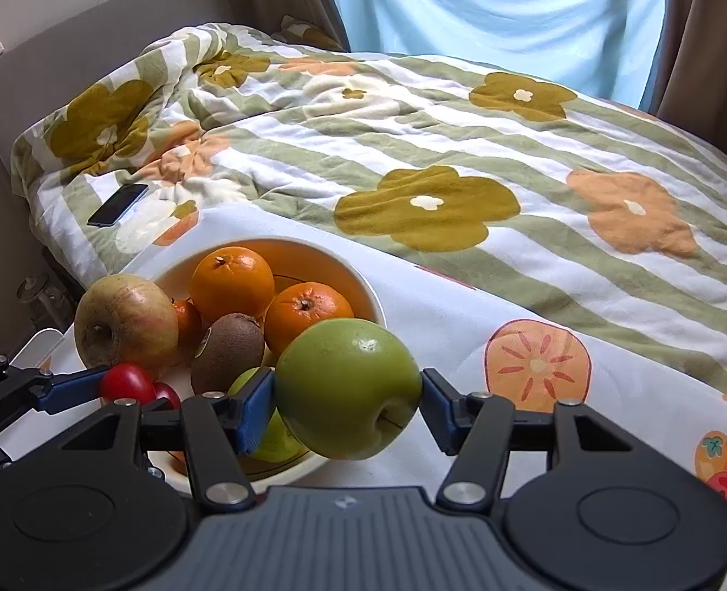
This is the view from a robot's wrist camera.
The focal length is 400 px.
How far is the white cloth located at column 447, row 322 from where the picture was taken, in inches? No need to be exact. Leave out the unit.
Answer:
11
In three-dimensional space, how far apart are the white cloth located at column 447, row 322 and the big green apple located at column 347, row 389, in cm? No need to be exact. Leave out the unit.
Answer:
19
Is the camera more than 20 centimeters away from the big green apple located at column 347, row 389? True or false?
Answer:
false
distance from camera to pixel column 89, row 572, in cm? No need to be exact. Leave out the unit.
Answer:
3
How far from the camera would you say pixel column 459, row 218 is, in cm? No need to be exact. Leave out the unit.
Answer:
62
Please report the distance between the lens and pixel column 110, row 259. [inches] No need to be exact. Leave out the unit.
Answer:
24
